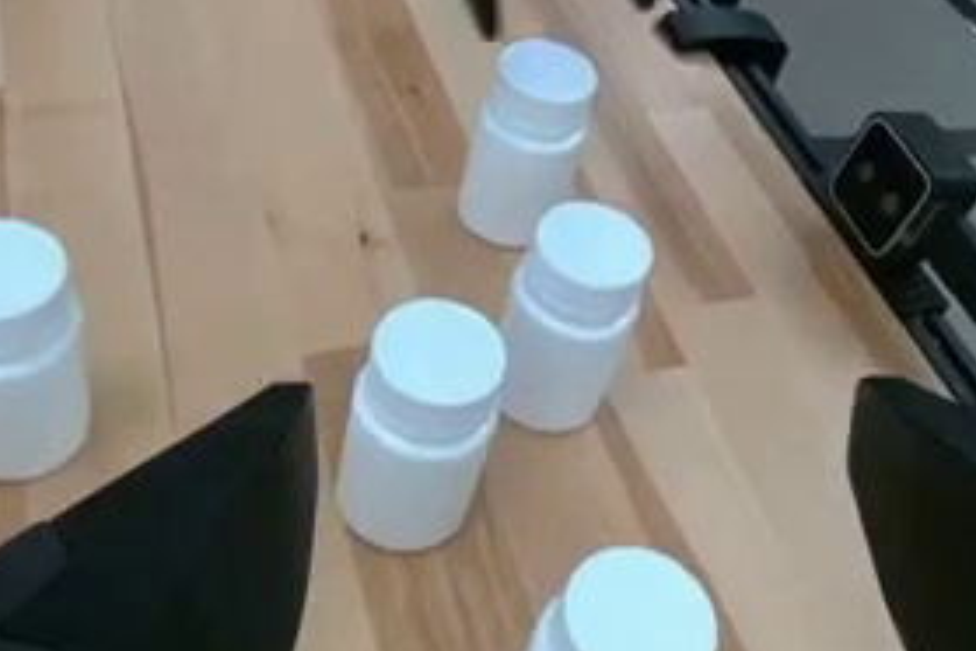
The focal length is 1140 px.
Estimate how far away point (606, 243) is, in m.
0.338
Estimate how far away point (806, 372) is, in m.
0.414
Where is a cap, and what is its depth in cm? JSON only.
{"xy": [638, 624], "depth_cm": 25.1}
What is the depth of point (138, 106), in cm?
44.6
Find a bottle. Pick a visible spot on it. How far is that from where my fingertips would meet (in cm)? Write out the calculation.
Where the fingertips would meet: pixel (599, 434), depth ≈ 11.0 cm
Bottle: pixel (428, 386), depth ≈ 28.7 cm
Ahead = object depth - fingertip depth = 28.7 - 11.0 = 17.7 cm
Right of the fingertips ≈ -2.7 cm
Down from the fingertips ≈ 1.9 cm
Total distance = √(ahead² + right² + down²) = √(17.7² + (-2.7)² + 1.9²) = 18.0 cm
